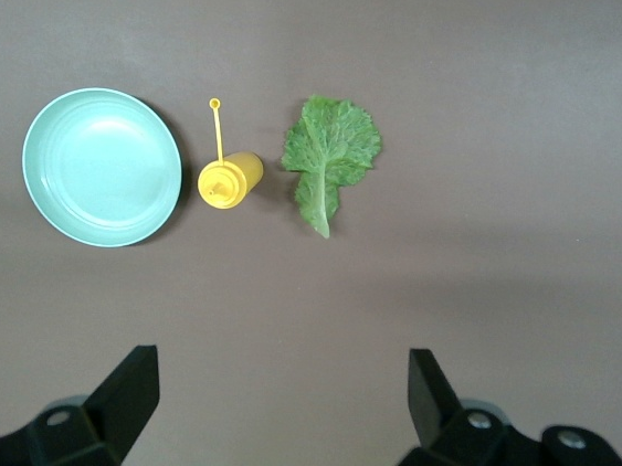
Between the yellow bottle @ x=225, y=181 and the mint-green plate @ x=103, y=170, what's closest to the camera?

the yellow bottle

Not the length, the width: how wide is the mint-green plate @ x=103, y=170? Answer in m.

about 0.198 meters

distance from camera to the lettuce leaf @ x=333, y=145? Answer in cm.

about 53.0 centimeters

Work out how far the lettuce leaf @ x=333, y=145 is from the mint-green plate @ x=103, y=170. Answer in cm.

about 29.7 centimeters

